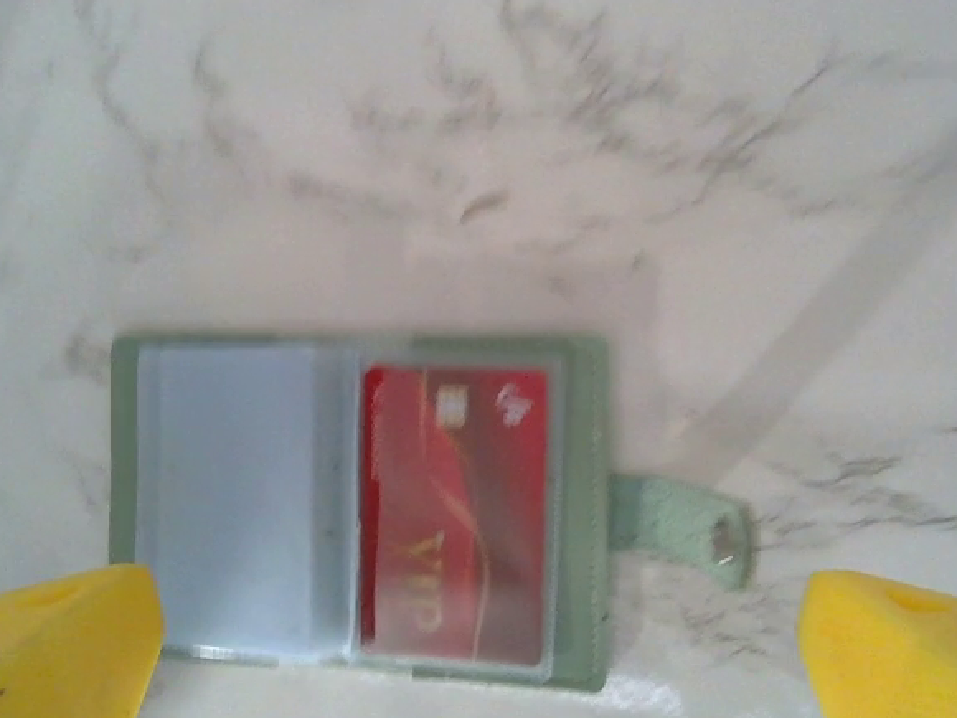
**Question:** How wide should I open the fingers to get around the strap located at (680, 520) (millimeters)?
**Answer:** About 22 mm, judging by the image.

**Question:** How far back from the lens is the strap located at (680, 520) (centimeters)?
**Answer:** 18.6 cm or so.

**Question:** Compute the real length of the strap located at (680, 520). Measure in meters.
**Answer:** That's around 0.041 m.

